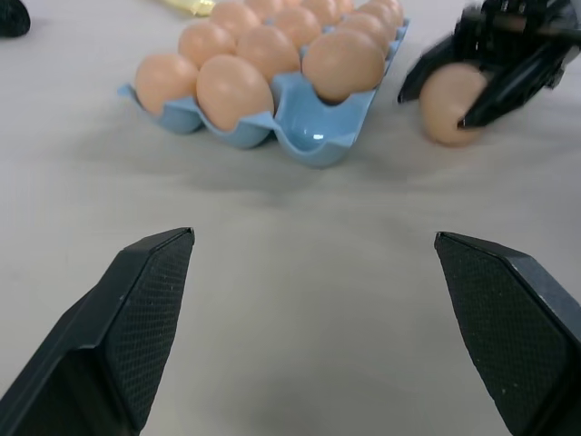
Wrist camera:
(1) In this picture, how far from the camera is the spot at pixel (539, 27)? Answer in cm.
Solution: 20.3
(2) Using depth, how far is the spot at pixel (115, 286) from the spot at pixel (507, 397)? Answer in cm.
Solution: 7.8
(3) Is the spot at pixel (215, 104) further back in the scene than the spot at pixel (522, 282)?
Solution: Yep
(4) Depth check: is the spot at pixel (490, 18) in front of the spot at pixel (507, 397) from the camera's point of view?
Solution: Nope
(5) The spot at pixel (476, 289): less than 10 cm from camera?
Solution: Yep
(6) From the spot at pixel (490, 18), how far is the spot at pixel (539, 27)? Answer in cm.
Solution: 3.0
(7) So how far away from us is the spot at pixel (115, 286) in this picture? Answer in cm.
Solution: 6.5
